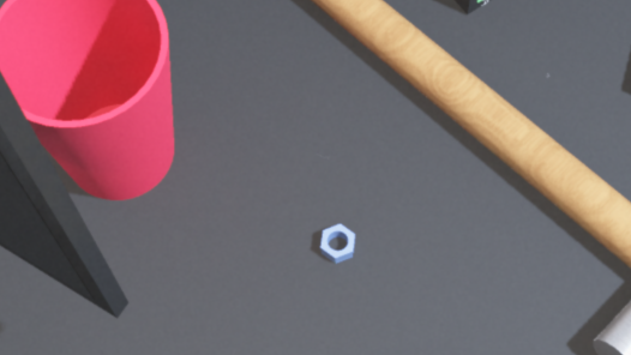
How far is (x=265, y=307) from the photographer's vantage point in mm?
586

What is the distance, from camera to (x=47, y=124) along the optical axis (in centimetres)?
50.7

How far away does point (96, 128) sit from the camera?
51.2 centimetres

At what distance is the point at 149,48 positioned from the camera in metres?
0.569

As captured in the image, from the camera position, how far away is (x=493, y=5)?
2.148 feet

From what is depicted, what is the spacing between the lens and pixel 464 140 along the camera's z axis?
2.038ft

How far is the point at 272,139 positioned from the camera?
624 mm

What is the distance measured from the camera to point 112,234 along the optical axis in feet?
1.982
